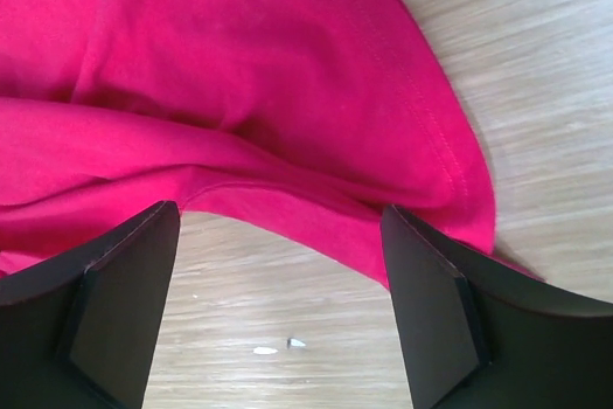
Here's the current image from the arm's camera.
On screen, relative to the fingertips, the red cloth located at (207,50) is higher.
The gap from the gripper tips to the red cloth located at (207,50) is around 10.2 cm.
